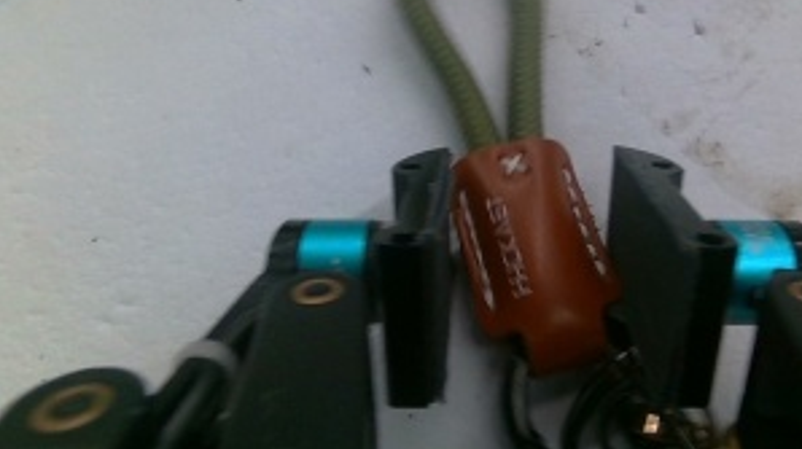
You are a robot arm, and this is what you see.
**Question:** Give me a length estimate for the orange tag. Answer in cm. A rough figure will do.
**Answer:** 4 cm

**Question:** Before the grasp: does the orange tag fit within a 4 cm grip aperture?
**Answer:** Yes

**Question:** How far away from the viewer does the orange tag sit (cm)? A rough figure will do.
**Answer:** 9 cm

